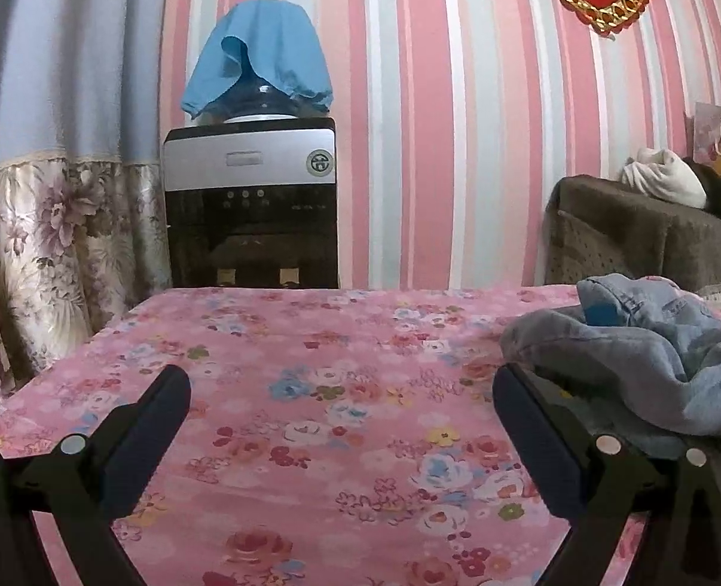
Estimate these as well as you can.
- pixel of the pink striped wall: x=428, y=91
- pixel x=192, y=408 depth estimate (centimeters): 28.4
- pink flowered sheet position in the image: x=309, y=449
